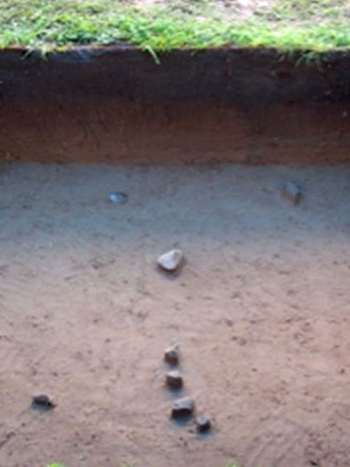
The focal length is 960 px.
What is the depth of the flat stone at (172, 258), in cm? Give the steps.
Edges: (156, 260), (183, 260)
True size: about 11.9 cm
Size in the image = 183 - 156 = 27 px
Distance from the camera = focal length * true size / size in the image = 960 * 11.9 / 27 = 423.1 cm
